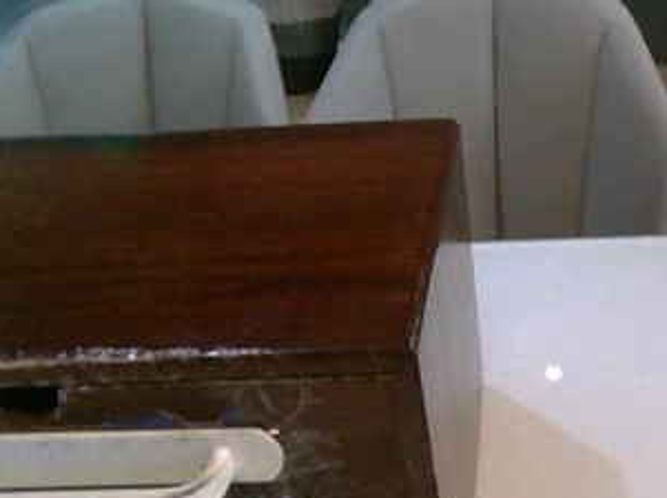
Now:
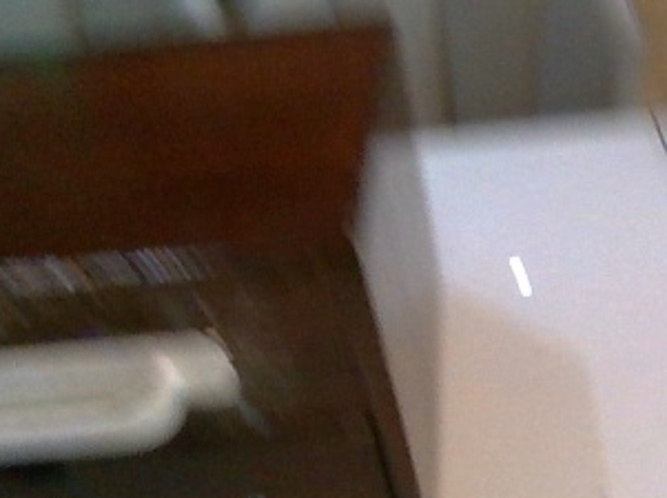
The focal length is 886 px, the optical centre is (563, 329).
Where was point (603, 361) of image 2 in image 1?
[639, 471]
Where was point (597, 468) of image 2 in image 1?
out of view
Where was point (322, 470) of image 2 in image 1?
out of view
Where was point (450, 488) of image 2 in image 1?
out of view
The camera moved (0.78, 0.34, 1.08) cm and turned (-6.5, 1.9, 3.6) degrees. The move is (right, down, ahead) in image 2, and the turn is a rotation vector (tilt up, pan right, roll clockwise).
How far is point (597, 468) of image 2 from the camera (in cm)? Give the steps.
Same point in image 1: out of view, so can't triangulate
Depth by eye ≈ 51.8 cm
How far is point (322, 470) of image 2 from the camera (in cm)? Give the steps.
Same point in image 1: out of view, so can't triangulate
Depth by eye ≈ 42.8 cm
